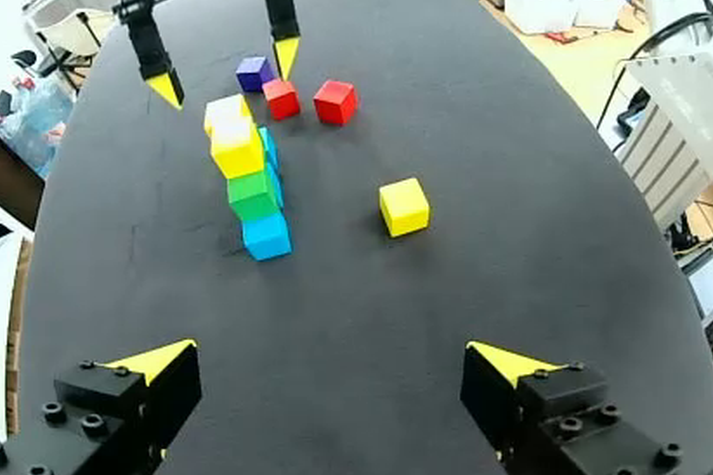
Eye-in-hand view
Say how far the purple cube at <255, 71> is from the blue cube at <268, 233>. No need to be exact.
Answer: Best guess: 8 in.
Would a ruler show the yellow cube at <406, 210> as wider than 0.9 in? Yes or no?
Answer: yes
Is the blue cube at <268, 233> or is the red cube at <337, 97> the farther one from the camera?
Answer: The red cube, it's more distant.
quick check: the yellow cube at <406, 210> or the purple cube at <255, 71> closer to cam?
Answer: The yellow cube.
